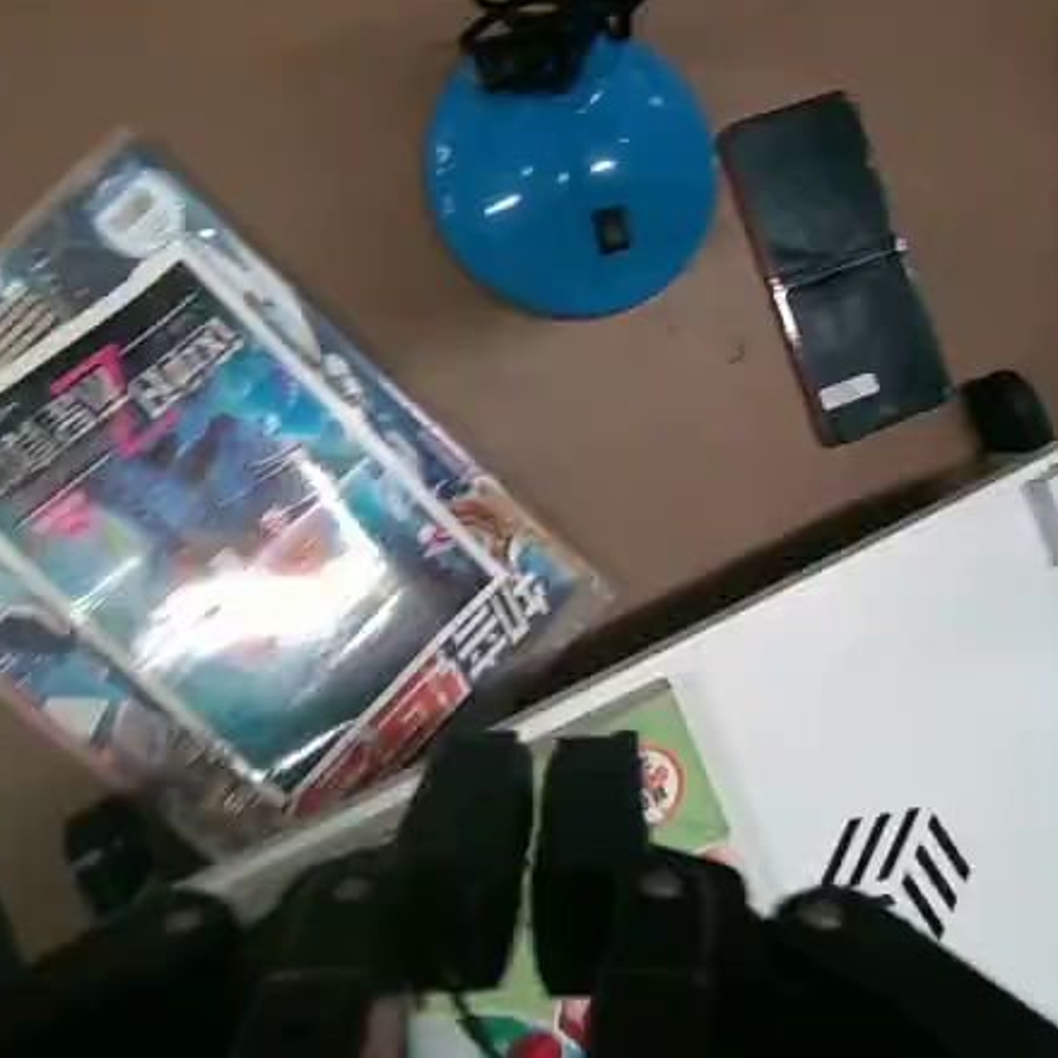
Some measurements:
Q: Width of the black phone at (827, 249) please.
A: 7.5 cm
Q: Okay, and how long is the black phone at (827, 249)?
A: 16.7 cm
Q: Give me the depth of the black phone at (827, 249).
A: 46.8 cm
